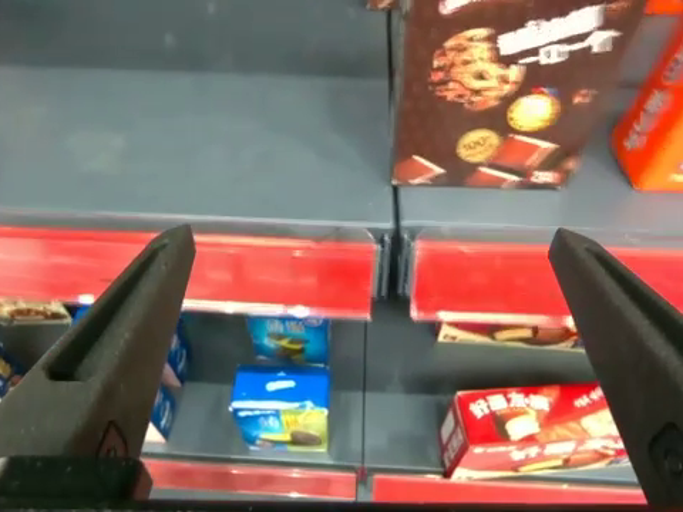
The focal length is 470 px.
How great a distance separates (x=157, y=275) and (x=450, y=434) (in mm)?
481

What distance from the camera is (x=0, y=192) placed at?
24.6cm

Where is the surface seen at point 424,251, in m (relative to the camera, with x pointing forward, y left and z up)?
(0.225, -0.041, 0.002)

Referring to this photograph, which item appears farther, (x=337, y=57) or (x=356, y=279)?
(x=337, y=57)

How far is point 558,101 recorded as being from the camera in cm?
20.6

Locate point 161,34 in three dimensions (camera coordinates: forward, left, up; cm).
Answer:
(35.7, 13.9, 17.1)

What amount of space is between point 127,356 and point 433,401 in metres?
0.555

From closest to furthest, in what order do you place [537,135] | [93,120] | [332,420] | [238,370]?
[537,135] → [93,120] → [238,370] → [332,420]

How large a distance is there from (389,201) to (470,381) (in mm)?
430

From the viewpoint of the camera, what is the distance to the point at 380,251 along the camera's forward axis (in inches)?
9.21

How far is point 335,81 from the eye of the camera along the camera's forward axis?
0.312 m

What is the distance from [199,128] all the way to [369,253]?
136 millimetres

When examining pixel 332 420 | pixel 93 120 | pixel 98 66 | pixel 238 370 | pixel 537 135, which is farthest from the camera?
pixel 332 420

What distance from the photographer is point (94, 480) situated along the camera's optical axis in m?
0.060

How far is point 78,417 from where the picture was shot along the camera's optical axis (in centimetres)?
6.9

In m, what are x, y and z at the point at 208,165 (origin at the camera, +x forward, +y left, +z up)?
(0.260, 0.075, 0.051)

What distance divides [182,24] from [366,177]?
9.00 inches

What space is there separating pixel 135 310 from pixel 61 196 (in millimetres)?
193

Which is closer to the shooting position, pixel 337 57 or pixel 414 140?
pixel 414 140

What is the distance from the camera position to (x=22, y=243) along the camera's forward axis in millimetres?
235

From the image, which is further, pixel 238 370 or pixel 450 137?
pixel 238 370

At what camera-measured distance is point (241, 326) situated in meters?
0.616

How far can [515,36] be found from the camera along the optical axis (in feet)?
0.609
